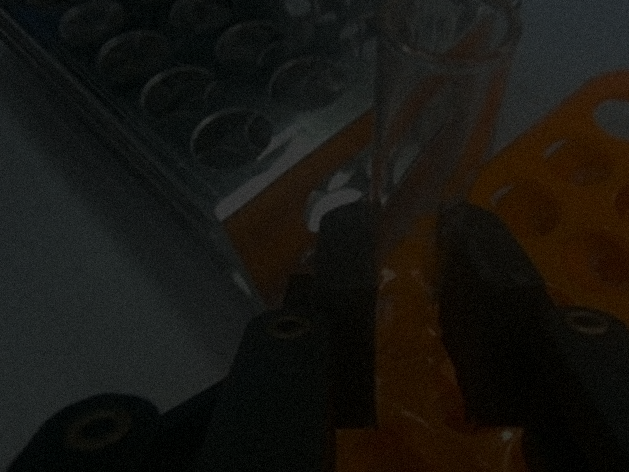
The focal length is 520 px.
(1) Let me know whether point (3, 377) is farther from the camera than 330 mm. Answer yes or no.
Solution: no
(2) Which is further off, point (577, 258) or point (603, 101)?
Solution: Point (603, 101) sits farther back.
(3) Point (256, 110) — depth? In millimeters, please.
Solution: Estimated at 127 mm.
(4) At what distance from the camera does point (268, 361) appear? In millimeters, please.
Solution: Roughly 67 mm.
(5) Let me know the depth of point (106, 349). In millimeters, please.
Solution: That's 182 mm.
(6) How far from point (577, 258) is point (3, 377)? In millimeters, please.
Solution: Approximately 184 mm.
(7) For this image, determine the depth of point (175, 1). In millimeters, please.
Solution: Depth: 158 mm.
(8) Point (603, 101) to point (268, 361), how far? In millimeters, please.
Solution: Roughly 132 mm in a straight line.
